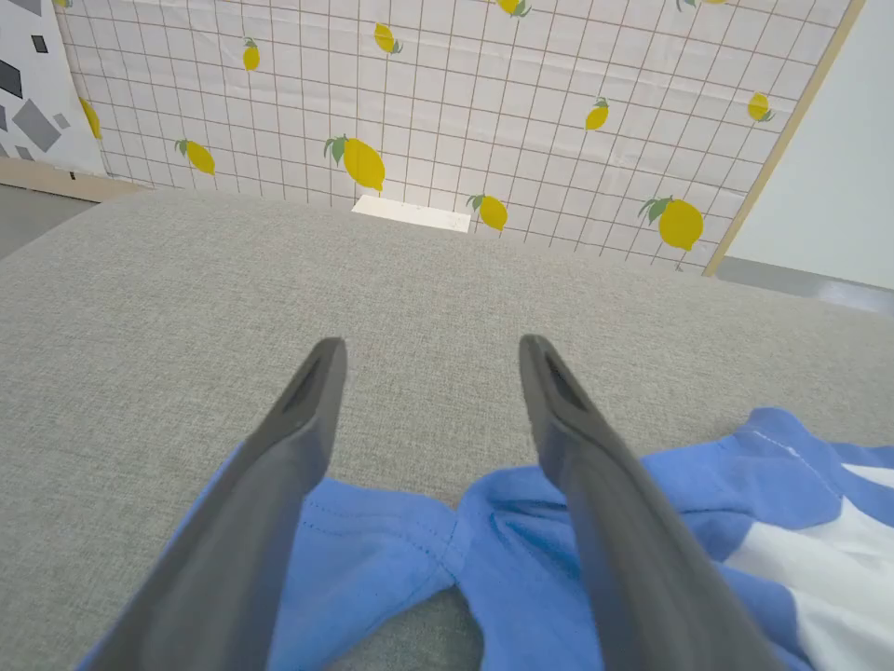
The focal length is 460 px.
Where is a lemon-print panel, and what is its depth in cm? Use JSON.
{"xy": [426, 94], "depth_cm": 76.8}
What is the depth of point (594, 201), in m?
0.826
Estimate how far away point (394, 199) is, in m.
0.899
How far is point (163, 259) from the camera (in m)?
0.299
